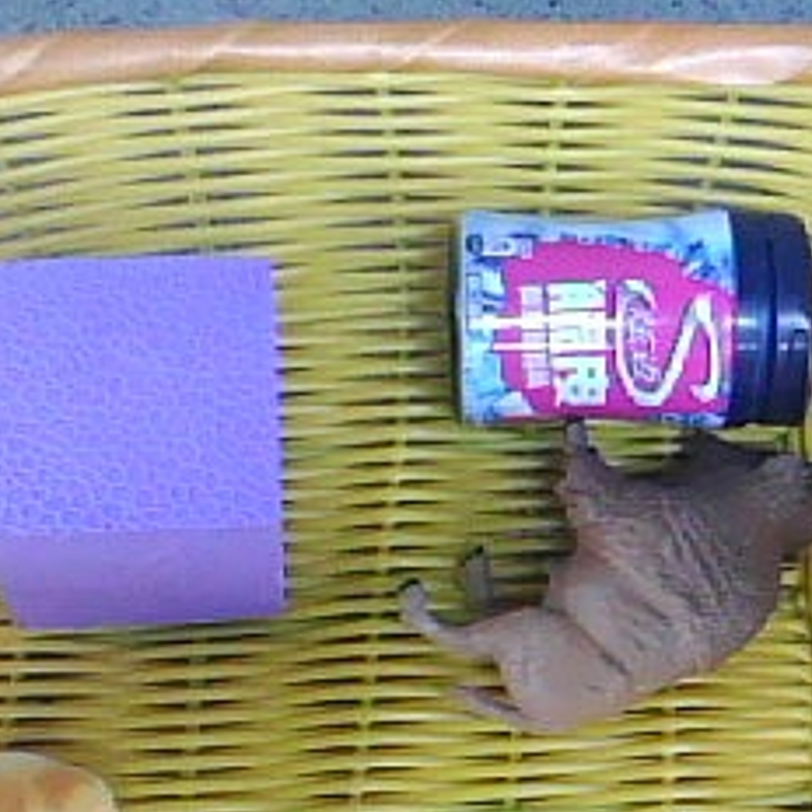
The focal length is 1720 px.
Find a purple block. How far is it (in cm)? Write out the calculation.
Location: (124, 439)
Edge pixels: (118, 261), (127, 622)
Apparent span = sqrt((127 - 118)^2 + (622 - 261)^2) = 361 px
Physical span: about 7.6 cm
Distance from the camera = focal length * physical span / apparent span = 1720 * 7.6 / 361 = 36.2 cm
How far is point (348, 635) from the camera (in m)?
0.388
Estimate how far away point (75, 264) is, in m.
0.352
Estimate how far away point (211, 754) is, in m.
0.376
